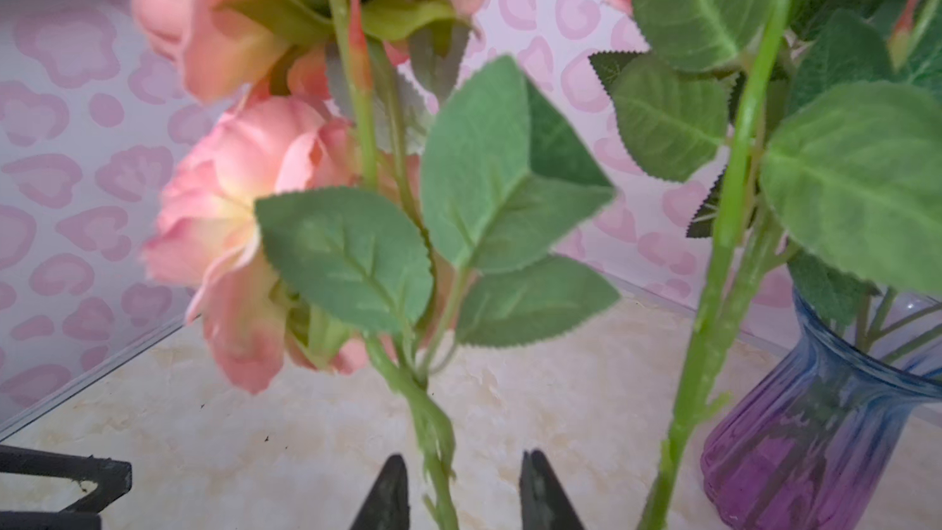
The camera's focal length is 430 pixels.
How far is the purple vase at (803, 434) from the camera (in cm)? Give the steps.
Physical span ~ 21.2 cm
Edge pixels: (720, 515), (926, 316)
Span in pixels = sqrt((926 - 720)**2 + (515 - 316)**2) = 286 px
Distance = focal length * physical span / span in pixels = 430 * 21.2 / 286 = 31.9 cm
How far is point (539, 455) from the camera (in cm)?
9.3
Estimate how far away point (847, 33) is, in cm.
10.7
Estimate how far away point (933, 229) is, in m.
0.074
